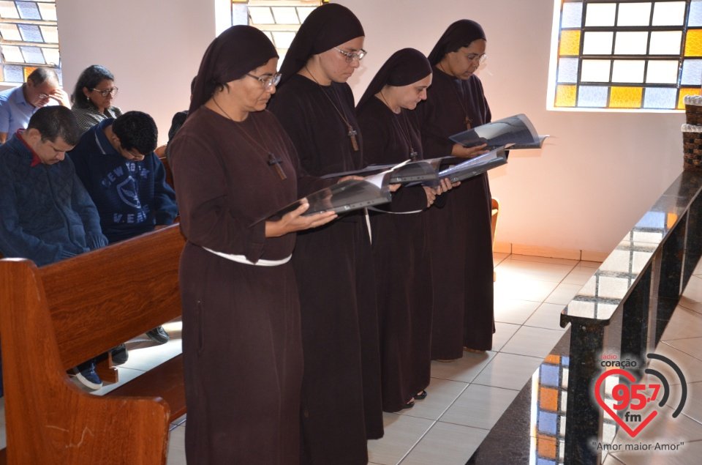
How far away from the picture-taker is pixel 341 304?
2.99 m

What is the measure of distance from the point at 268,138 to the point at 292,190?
194mm

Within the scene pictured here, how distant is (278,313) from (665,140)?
5.45 meters

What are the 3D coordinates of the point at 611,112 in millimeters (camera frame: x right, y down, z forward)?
(2458, -1131, 6855)

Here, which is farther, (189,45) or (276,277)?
(189,45)

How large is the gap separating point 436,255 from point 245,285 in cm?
219

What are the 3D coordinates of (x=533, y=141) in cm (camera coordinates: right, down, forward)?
(90, -45, 360)

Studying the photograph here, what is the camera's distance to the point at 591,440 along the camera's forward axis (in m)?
2.65

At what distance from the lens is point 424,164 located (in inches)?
105

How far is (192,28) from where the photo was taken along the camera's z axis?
321 inches

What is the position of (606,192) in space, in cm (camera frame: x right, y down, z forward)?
(245, -38, 698)

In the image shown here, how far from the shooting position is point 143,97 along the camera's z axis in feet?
27.8

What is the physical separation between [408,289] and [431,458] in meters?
0.83

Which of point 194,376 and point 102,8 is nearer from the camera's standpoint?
point 194,376

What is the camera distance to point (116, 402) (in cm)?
213

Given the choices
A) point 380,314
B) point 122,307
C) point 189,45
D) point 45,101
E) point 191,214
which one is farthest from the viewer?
point 189,45

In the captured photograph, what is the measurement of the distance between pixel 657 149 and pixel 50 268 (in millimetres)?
5920

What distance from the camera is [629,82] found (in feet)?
22.9

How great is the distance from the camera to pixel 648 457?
3246 mm

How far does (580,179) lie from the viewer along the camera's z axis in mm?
7047

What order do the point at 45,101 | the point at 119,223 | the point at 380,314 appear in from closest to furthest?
the point at 380,314 → the point at 119,223 → the point at 45,101

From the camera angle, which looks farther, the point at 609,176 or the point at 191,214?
the point at 609,176

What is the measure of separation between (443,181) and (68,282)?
190cm
